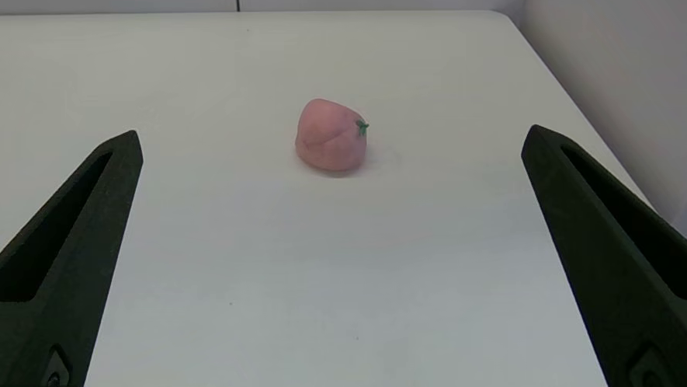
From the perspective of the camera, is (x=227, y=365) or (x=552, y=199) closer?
(x=552, y=199)

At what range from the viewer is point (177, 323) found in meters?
0.289

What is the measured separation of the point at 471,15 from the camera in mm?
645

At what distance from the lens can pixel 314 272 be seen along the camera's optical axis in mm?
324

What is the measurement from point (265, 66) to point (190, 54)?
0.093 meters

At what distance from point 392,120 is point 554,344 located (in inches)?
9.13

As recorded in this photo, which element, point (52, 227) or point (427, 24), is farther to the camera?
point (427, 24)

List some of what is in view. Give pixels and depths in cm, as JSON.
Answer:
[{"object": "peach", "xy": [331, 135], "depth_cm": 37.5}]

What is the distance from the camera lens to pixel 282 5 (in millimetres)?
633

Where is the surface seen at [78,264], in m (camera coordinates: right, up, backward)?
(-0.046, -0.012, -0.082)

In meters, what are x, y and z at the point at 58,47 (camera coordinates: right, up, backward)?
(-0.338, 0.173, -0.550)

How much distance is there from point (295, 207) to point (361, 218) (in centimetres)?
4.8

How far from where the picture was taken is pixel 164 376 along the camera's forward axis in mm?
265

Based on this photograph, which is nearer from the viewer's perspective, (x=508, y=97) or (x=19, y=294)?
(x=19, y=294)

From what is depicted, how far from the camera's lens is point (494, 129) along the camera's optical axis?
0.453 metres

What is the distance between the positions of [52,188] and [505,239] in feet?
1.105

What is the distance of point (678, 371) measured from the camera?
79mm

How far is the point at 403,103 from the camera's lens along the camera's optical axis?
0.479m
